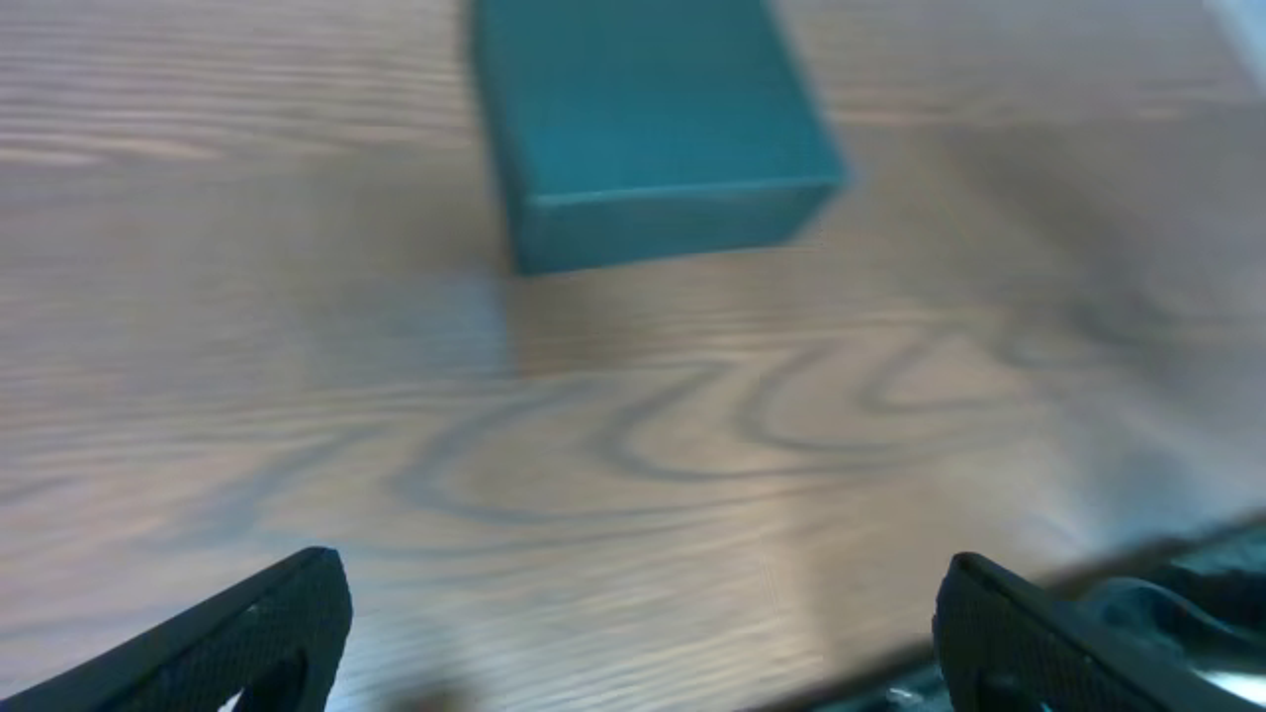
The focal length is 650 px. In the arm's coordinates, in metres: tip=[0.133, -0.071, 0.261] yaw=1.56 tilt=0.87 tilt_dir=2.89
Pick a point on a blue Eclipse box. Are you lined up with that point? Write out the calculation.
Blue Eclipse box: pixel (665, 157)
Spot straight below the gripper: (493, 603)
Error right in the image ~ 0.066 m
Error up in the image ~ 0.234 m
Image right, in the arm's axes = (cos(yaw), sin(yaw)) = (cos(1.56), sin(1.56)) = (0.011, 1.000)
Image up, in the arm's axes = (-sin(yaw), cos(yaw)) = (-1.000, 0.011)
Move = error right * image right + error up * image up = 0.066 * (0.011, 1.000) + 0.234 * (-1.000, 0.011) = (-0.233, 0.069) m
Goal = tip + move = (0.133, -0.071) + (-0.233, 0.069) = (-0.100, -0.002) m
Length of the move = sqrt((-0.233)**2 + 0.069**2) = 0.243 m
Lined up (within 0.02 m)? 0.243 >= 0.02, so no
